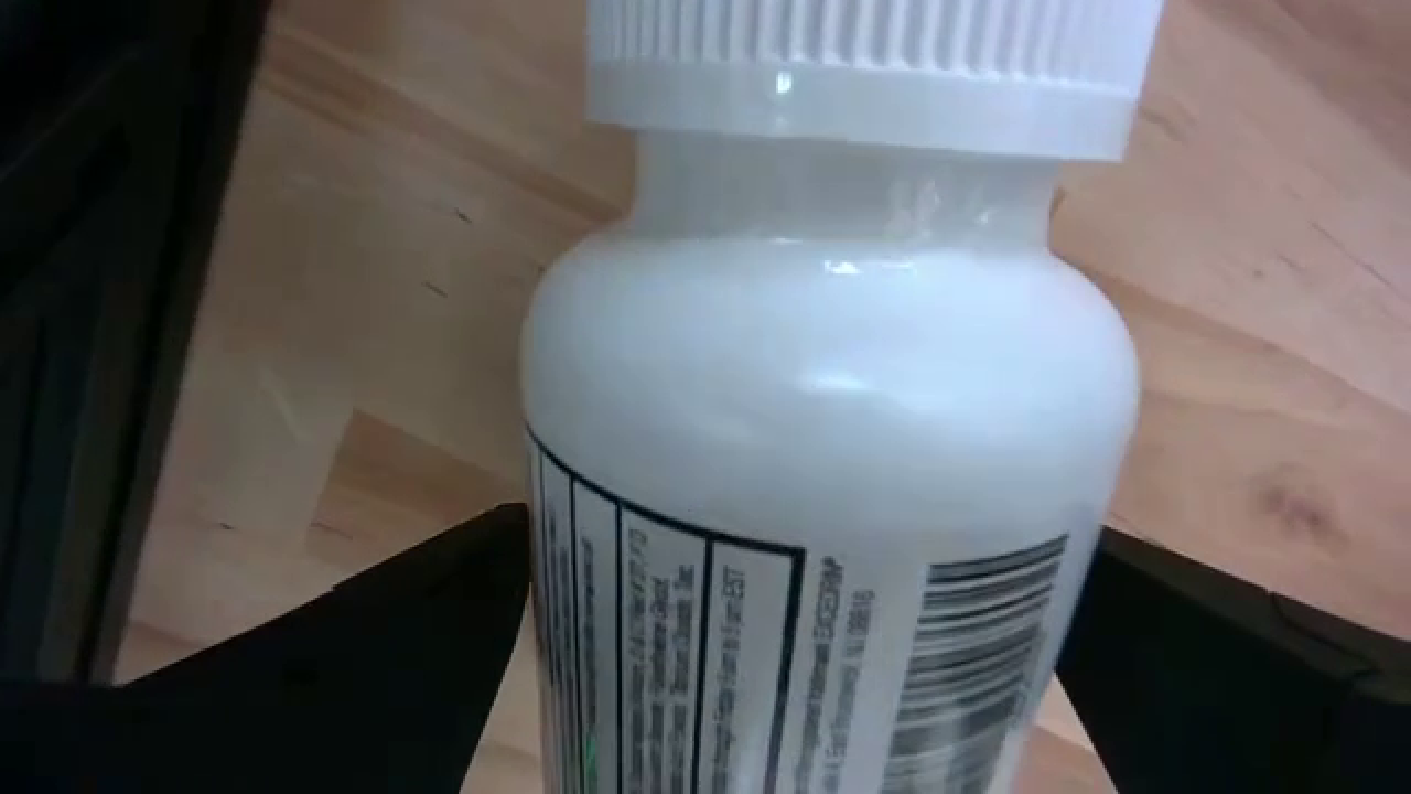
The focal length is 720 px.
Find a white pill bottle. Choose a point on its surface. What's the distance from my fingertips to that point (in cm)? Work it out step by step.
Where the fingertips would meet: at (778, 528), depth ≈ 11.0 cm
White pill bottle: at (827, 420), depth ≈ 5.6 cm
Ahead = object depth - fingertip depth = 5.6 - 11.0 = -5.4 cm
Right of the fingertips ≈ -0.1 cm
Down from the fingertips ≈ -1.8 cm
Distance = √(ahead² + right² + down²) = √((-5.4)² + (-0.1)² + (-1.8)²) = 5.7 cm
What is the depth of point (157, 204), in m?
0.09
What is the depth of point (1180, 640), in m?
0.07
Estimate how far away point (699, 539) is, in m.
0.06
